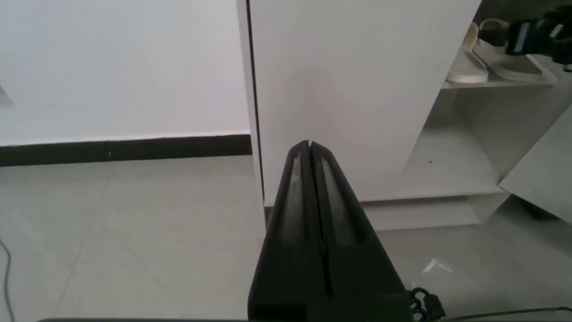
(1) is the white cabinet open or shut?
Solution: open on the right side
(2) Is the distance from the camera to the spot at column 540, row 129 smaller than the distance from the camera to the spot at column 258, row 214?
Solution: Yep.
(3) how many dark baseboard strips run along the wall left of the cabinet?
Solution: There's one dark baseboard strip there.
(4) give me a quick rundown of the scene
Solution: A white cabinet stands against a white wall with a dark baseboard, on a pale glossy floor. Its right side is open, showing shelves with some pale, shoe-like items on the upper one. The dark gripper sticks up from the bottom of the frame, with a cable off to its right.
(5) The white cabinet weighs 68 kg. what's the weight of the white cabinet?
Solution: The white cabinet weighs 68 kg.
